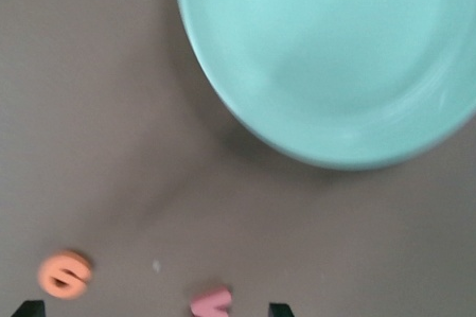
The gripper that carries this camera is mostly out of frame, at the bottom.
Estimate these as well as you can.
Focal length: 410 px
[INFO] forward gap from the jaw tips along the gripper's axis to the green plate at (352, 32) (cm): 8
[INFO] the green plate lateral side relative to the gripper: right
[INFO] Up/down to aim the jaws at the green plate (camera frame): up
